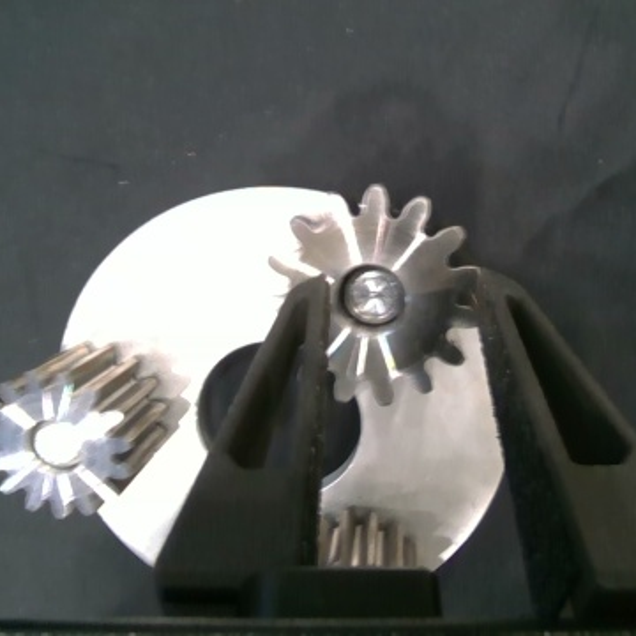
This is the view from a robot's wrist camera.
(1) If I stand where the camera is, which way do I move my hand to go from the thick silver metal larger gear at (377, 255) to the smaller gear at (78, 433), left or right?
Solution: left
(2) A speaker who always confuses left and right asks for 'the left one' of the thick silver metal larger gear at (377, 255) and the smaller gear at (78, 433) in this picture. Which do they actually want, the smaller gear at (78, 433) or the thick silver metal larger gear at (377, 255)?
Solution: the thick silver metal larger gear
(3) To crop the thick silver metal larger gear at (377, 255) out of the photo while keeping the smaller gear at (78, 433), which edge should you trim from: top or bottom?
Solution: top
